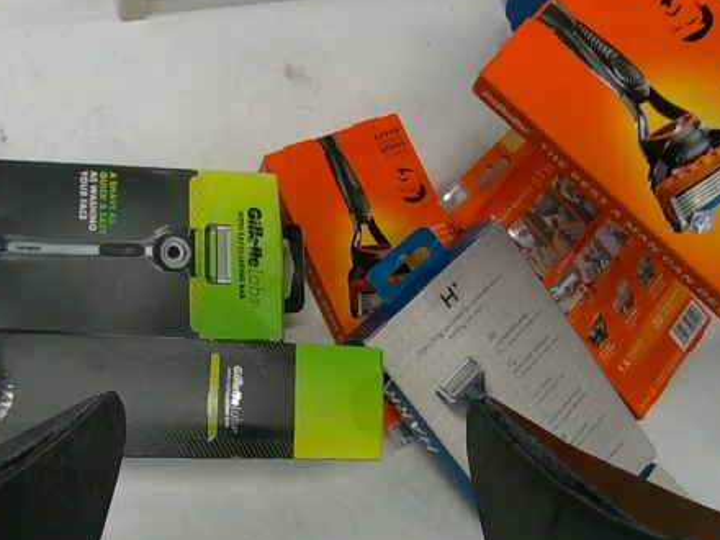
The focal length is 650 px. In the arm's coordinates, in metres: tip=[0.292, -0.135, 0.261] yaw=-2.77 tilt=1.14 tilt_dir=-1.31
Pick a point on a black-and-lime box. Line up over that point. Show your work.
Black-and-lime box: pixel (200, 398)
Going straight down, the gripper lands at: (232, 446)
Offset right in the picture ~ -0.016 m
Offset up in the picture ~ 0.020 m
Picture right, in the arm's axes = (cos(yaw), sin(yaw)) = (cos(-2.77), sin(-2.77)) = (-0.932, -0.363)
Picture up, in the arm's axes = (-sin(yaw), cos(yaw)) = (0.363, -0.932)
Move = offset right * picture right + offset up * picture up = -0.016 * (-0.932, -0.363) + 0.020 * (0.363, -0.932) = (0.022, -0.013) m
Target = tip + move = (0.292, -0.135) + (0.022, -0.013) = (0.314, -0.148) m
Length of the move = sqrt(0.022**2 + (-0.013)**2) = 0.026 m
Lined up before moving (within 0.02 m)? 0.026 >= 0.02, so no
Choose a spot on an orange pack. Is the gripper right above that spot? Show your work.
Orange pack: pixel (691, 130)
Going straight down, the gripper lands at: (232, 446)
Offset right in the picture ~ 0.192 m
Offset up in the picture ~ 0.141 m
Picture right, in the arm's axes = (cos(yaw), sin(yaw)) = (cos(-2.77), sin(-2.77)) = (-0.932, -0.363)
Picture up, in the arm's axes = (-sin(yaw), cos(yaw)) = (0.363, -0.932)
Move = offset right * picture right + offset up * picture up = 0.192 * (-0.932, -0.363) + 0.141 * (0.363, -0.932) = (-0.128, -0.201) m
Target = tip + move = (0.292, -0.135) + (-0.128, -0.201) = (0.164, -0.336) m
Length of the move = sqrt((-0.128)**2 + (-0.201)**2) = 0.238 m
Lined up (within 0.02 m)? 0.238 >= 0.02, so no
